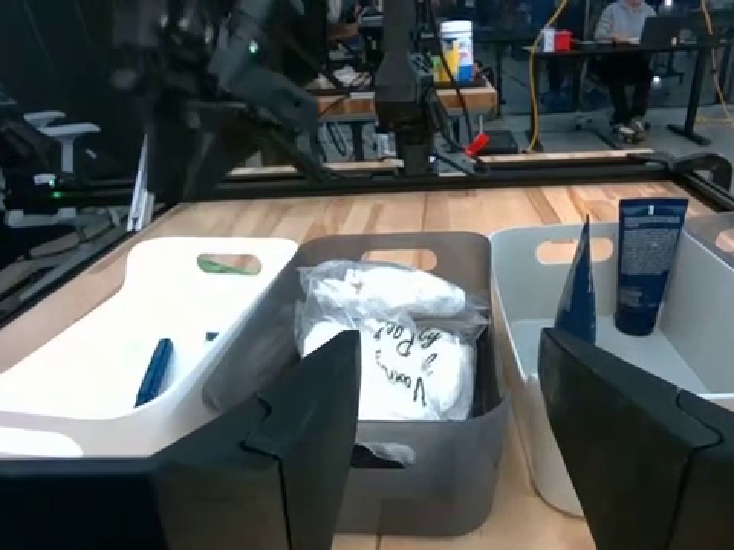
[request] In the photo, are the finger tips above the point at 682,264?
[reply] Nope.
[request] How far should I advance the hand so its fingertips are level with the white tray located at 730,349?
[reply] Approximately 16.6 cm.
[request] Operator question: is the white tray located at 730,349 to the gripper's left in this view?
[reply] nope
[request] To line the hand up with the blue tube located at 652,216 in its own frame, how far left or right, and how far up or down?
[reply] Shift 15.2 cm to the right and 2.7 cm down.
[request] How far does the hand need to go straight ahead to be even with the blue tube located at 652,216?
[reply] About 23.5 cm along the axis.
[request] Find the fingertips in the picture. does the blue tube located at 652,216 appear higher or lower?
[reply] In the picture, the blue tube located at 652,216 appears higher than the fingertips.
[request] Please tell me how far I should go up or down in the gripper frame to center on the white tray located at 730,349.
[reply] It's 9.2 cm down.
